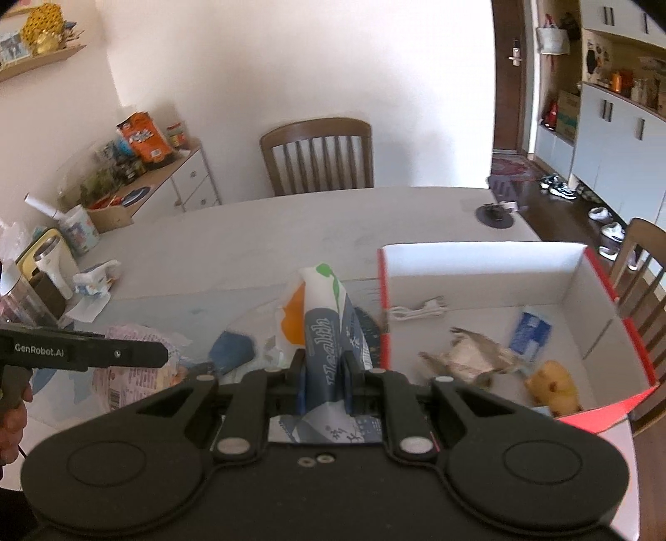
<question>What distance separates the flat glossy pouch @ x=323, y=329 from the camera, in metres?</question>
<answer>0.136</answer>
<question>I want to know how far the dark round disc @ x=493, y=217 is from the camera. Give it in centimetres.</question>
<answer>54.1</answer>
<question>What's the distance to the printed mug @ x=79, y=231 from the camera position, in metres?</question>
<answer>0.678</answer>
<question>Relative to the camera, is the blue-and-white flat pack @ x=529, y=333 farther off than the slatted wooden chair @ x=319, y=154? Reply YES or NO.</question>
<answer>NO</answer>
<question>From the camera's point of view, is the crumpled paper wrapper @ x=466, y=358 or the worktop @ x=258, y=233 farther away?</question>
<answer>worktop</answer>
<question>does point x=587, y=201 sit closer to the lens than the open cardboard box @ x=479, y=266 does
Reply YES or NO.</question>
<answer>NO</answer>
